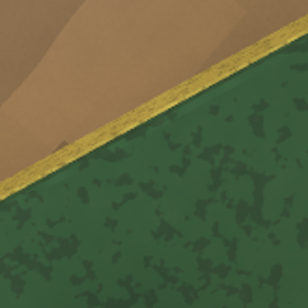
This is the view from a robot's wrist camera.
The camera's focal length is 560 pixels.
Q: I'd like the distance from the camera to the sponge at column 211, row 265. (Unit: centimeters) Digits only.
A: 8.9
Q: Between the point at column 198, row 68 and the point at column 187, row 232, which is at greater depth?
A: point at column 198, row 68
Q: Please report the distance between the lens and the point at column 120, row 181. (Unit: centimeters) Digits only.
A: 8.4
Q: Check: the point at column 39, row 292 nearer than 4 centimetres to camera?
A: nope
Q: Distance, the point at column 187, row 232 to the sponge at column 211, row 265, in centimeters? Digits only.
A: 0.7
Q: How far from the camera would you say the point at column 0, row 4 is, in centimeters? Digits only.
A: 10.0
Q: Any idea how far the point at column 0, row 4 is from the point at column 39, row 292, in centimeters? Digits only.
A: 5.2
Q: How much is the distance from the point at column 120, row 181 to the point at column 198, row 68, in centimeters? Digits only.
A: 3.5
